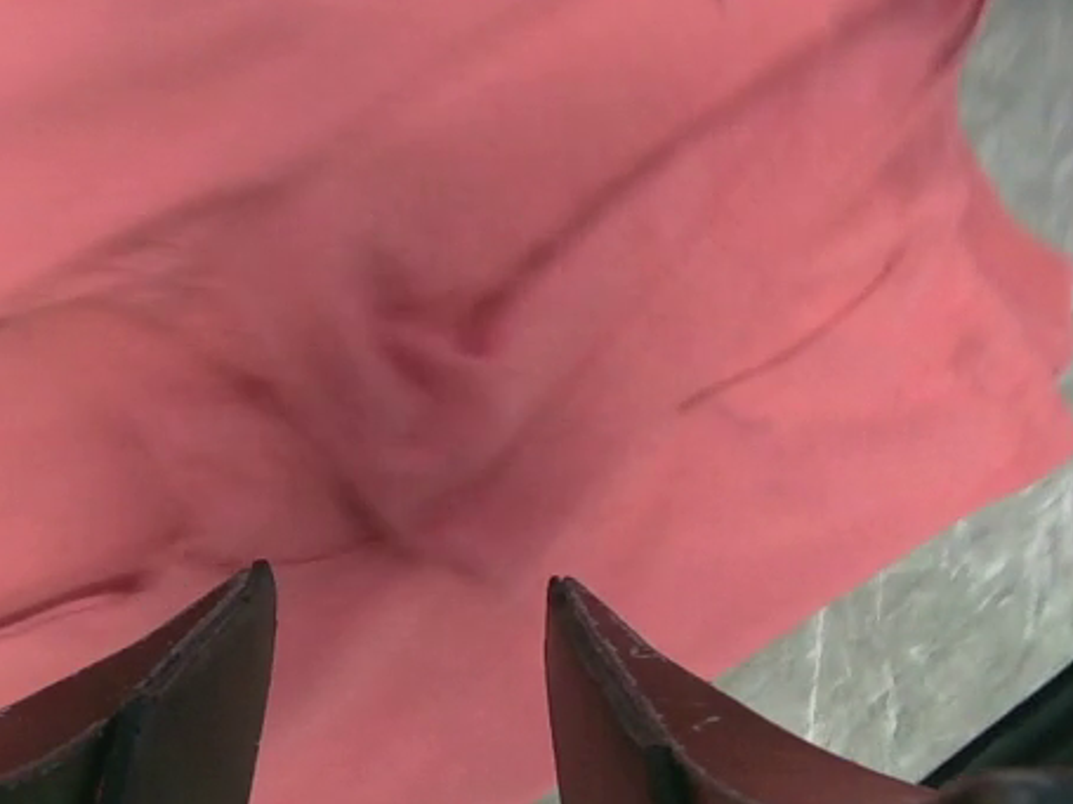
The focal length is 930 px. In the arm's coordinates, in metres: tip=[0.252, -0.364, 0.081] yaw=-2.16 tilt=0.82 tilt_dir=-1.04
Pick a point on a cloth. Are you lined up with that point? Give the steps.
Cloth: at (435, 265)
Spot straight below the gripper: (304, 524)
Offset right in the picture ≈ 0.032 m
Offset up in the picture ≈ 0.056 m
Picture right, in the arm's axes = (cos(yaw), sin(yaw)) = (cos(-2.16), sin(-2.16)) = (-0.556, -0.831)
Picture up, in the arm's axes = (-sin(yaw), cos(yaw)) = (0.831, -0.556)
Move = offset right × picture right + offset up × picture up = 0.032 × (-0.556, -0.831) + 0.056 × (0.831, -0.556) = (0.029, -0.058) m
Goal = tip + move = (0.252, -0.364) + (0.029, -0.058) = (0.281, -0.422) m
Distance to move = √(0.029² + (-0.058)²) = 0.065 m
Lined up (within 0.02 m)? 0.065 ≥ 0.02, so no
